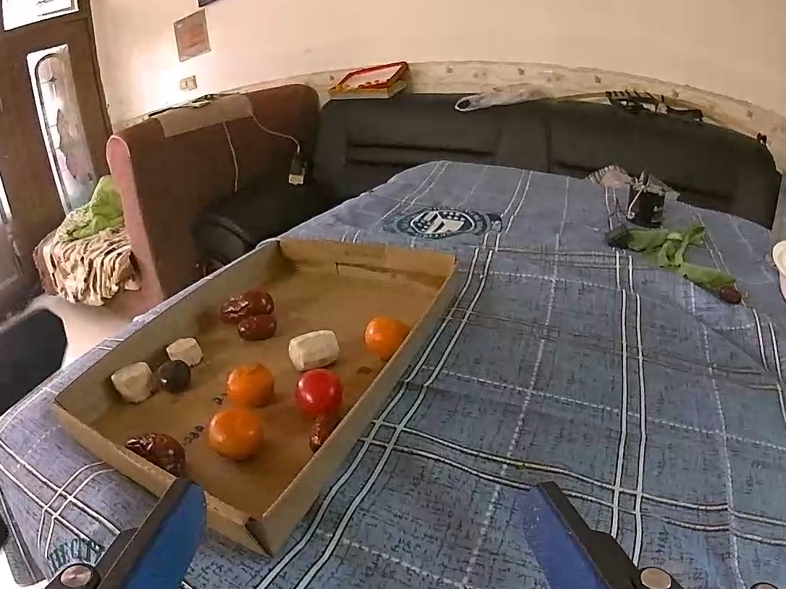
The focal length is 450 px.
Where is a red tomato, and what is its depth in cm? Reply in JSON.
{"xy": [319, 389], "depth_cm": 27.0}
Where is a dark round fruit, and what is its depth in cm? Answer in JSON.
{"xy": [174, 376], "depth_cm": 30.7}
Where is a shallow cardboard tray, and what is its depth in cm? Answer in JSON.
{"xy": [324, 285], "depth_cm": 43.3}
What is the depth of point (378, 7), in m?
1.434
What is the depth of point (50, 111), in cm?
225.2
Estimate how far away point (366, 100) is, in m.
1.555
